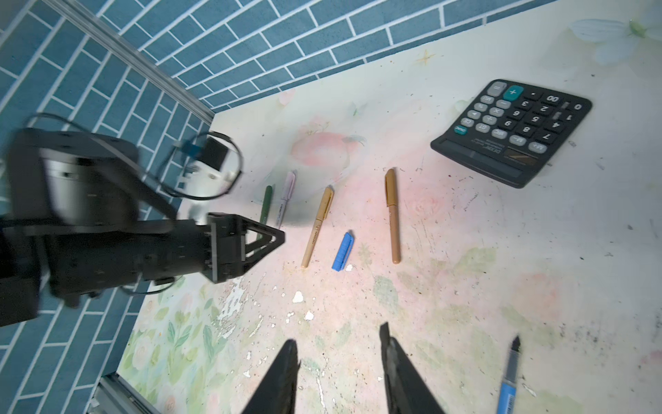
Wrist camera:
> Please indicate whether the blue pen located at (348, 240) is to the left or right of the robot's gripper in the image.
right
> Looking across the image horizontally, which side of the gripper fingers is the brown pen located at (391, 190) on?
right
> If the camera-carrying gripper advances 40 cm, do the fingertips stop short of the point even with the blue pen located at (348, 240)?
No
